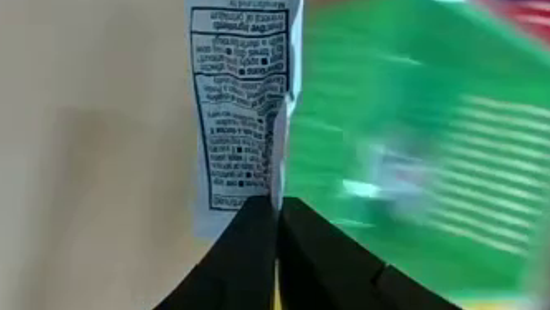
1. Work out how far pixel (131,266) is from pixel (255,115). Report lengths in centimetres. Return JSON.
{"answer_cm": 11.6}
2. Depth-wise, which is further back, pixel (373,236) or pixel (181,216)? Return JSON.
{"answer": "pixel (373,236)"}
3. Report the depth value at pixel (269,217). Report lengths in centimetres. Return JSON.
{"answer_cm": 9.6}
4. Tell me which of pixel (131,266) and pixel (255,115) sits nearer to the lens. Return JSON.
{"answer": "pixel (255,115)"}
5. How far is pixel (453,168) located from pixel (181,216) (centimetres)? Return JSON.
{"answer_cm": 16.5}
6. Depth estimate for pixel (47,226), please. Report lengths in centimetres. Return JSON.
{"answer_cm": 17.6}
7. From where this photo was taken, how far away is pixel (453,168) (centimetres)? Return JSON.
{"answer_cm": 30.4}
